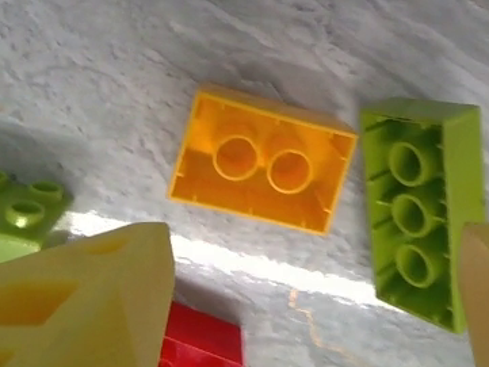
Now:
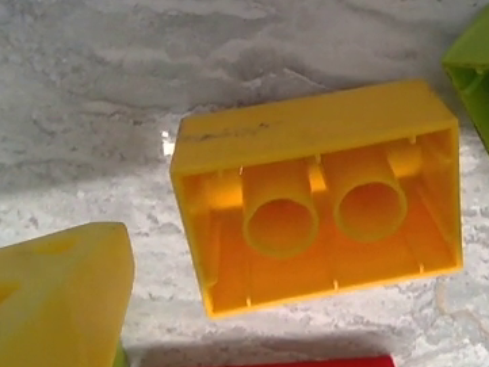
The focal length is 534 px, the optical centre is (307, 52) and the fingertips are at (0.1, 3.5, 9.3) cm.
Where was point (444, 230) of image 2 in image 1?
[324, 205]
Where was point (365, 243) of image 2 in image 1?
[276, 194]
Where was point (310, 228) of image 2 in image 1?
[252, 166]
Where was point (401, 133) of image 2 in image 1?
[326, 129]
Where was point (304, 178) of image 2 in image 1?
[262, 133]
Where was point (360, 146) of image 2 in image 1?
[302, 126]
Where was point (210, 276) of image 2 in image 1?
[181, 171]
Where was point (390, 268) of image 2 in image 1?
[284, 216]
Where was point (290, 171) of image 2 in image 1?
[256, 127]
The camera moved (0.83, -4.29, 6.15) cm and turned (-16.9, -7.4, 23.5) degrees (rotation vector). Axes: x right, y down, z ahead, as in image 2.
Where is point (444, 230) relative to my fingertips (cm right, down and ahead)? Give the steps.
Same point in image 1: (324, 205)
Lens distortion: small
Without the rotation = (324, 205) rotated by (16.9, 7.4, -23.5) degrees = (418, 16)
Disparity in y = 16 − 230 = -214 px
Pixels from centre = 16 − 52 = -36 px
Depth = (focal length × move down − pixels from centre × move ahead) / disparity = (534 × (-4.29) − (-36) × 6.15) / (-214) = (-2290.86 − (-221.4)) / (-214) = -2069.46 / (-214) = 9.7 cm
Right of the camera = (x − centre x) × depth / focal length = (444 − 307) × 9.7 / 534 = 2.5 cm
Down from the camera = (y − centre y) × depth / focal length = (230 − 52) × 9.7 / 534 = 3.2 cm
Offset = (right, down, depth) − fingertips = (2.5, 3.2, 9.7) − (0.1, 3.5, 9.3) = (2.4, -0.3, 0.4) cm
Is that point where the fingertips would close? maybe
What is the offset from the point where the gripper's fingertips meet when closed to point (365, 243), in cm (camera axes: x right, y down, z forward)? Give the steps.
Same point in image 1: (276, 194)
Lens distortion: small
Without the rotation = (276, 194) rotated by (16.9, 7.4, -23.5) degrees = (370, 24)
Disparity in y = 24 − 243 = -219 px
Pixels from centre = 24 − 52 = -28 px
Depth = (focal length × move down − pixels from centre × move ahead) / disparity = (534 × (-4.29) − (-28) × 6.15) / (-219) = (-2290.86 − (-172.2)) / (-219) = -2118.66 / (-219) = 9.7 cm
Right of the camera = (x − centre x) × depth / focal length = (365 − 307) × 9.7 / 534 = 1.1 cm
Down from the camera = (y − centre y) × depth / focal length = (243 − 52) × 9.7 / 534 = 3.5 cm
Offset = (right, down, depth) − fingertips = (1.1, 3.5, 9.7) − (0.1, 3.5, 9.3) = (1.0, 0.0, 0.4) cm
Is that point where the fingertips would close? yes
